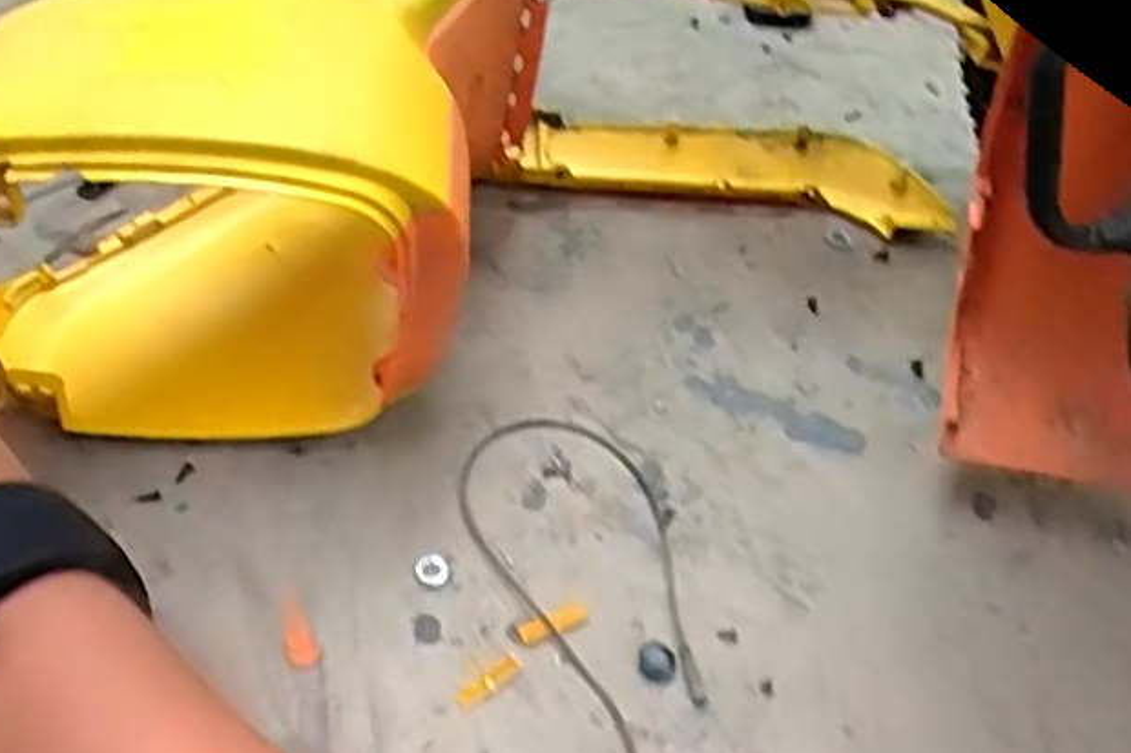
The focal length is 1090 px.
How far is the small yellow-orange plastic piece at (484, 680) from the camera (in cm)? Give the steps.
Opposite edges: (456, 703), (518, 660)
Actual size: about 4.7 cm
Size in pixels = sqrt((518 - 456)^2 + (703 - 660)^2) = 75 px
Distance from the camera = focal length * actual size / size in pixels = 1090 * 4.7 / 75 = 68.3 cm
